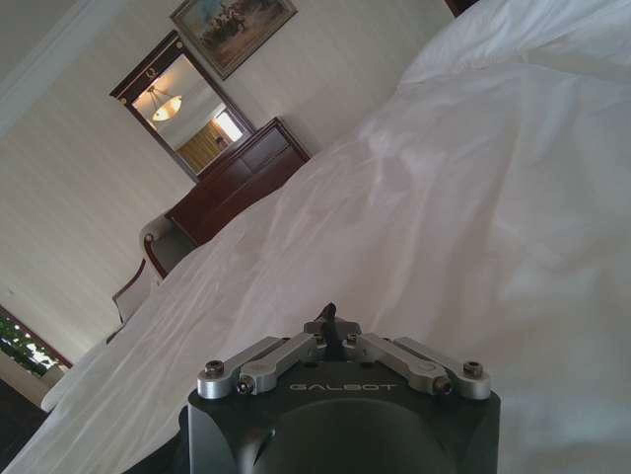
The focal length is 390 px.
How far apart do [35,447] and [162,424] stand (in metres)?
0.447

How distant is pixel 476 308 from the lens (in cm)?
22.2

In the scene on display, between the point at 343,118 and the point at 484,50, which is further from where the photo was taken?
the point at 343,118

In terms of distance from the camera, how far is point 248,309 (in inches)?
18.47

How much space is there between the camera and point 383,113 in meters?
1.014

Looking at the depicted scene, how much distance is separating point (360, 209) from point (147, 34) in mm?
3299

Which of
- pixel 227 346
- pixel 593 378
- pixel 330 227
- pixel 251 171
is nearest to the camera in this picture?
pixel 593 378

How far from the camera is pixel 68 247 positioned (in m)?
3.567

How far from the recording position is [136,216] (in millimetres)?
3489

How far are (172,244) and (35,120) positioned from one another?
160.8 cm

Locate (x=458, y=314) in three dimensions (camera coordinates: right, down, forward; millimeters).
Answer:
(87, 44, 228)

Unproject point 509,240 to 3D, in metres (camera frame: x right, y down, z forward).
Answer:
(0.126, 0.000, 0.245)

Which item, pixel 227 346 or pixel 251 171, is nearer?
pixel 227 346

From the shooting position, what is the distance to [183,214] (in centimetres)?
302.3

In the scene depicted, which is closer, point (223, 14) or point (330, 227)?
point (330, 227)

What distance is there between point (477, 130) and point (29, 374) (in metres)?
5.562

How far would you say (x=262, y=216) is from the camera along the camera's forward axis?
1021mm

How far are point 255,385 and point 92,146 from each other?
3780 millimetres

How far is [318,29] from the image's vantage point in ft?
9.975

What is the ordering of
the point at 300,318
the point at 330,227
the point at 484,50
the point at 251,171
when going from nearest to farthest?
the point at 300,318 → the point at 330,227 → the point at 484,50 → the point at 251,171

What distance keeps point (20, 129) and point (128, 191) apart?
0.997 metres

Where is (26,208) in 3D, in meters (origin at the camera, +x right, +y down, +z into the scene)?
(-2.570, -0.280, 3.452)

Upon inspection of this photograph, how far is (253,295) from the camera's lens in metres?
0.505
